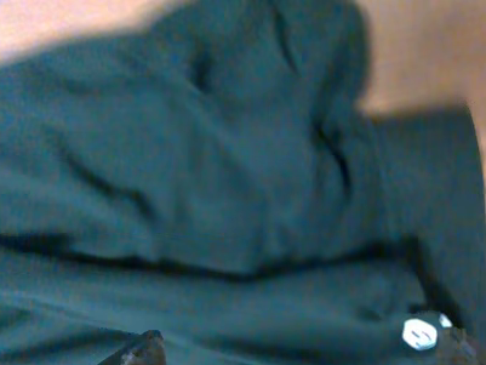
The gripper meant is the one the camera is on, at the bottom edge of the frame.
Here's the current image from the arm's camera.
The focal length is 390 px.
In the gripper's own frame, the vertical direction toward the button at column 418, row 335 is down.
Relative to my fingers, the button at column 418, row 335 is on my right.
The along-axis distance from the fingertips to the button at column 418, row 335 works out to 13 centimetres.
